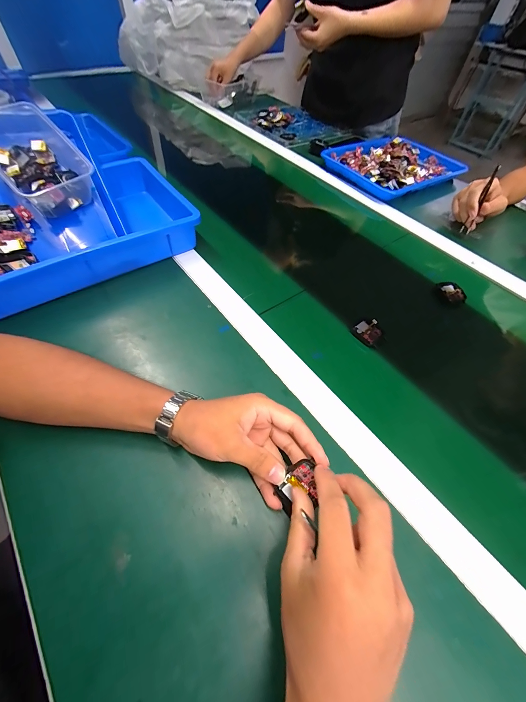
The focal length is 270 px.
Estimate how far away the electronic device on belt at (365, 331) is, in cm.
40.0
